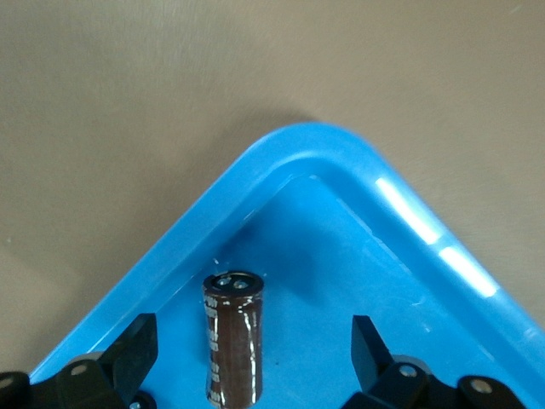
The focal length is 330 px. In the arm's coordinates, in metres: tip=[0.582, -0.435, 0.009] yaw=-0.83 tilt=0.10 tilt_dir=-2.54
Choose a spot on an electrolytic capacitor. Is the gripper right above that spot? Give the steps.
Electrolytic capacitor: at (233, 336)
Spot straight below the gripper: (254, 333)
Error right in the picture ~ -0.008 m
Error up in the picture ~ 0.010 m
Picture right, in the arm's axes = (cos(yaw), sin(yaw)) = (cos(-0.83), sin(-0.83)) = (0.675, -0.738)
Picture up, in the arm's axes = (-sin(yaw), cos(yaw)) = (0.738, 0.675)
Move = error right * picture right + error up * picture up = -0.008 * (0.675, -0.738) + 0.010 * (0.738, 0.675) = (0.002, 0.013) m
New position = tip + move = (0.582, -0.435) + (0.002, 0.013) = (0.584, -0.422) m
Length of the move = sqrt(0.002**2 + 0.013**2) = 0.013 m
Lined up (within 0.02 m)? 0.013 < 0.02, so yes
